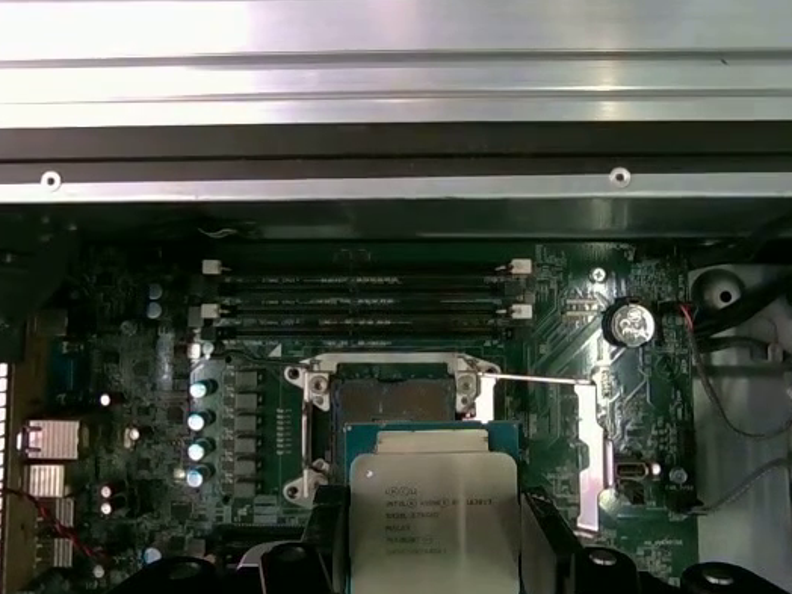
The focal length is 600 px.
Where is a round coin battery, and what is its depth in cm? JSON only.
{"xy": [632, 322], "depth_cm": 28.1}
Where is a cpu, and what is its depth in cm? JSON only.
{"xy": [433, 526], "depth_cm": 15.0}
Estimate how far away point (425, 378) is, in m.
0.284
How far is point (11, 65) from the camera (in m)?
0.329
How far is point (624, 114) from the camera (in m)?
0.315
